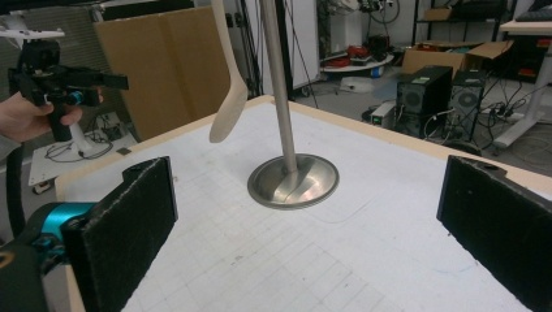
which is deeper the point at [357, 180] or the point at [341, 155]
the point at [341, 155]
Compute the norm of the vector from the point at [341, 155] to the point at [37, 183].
roughly 2.08 m
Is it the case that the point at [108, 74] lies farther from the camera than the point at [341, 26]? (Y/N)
N
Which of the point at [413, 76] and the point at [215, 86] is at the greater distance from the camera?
the point at [215, 86]
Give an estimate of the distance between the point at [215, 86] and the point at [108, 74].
roughly 1.71 m
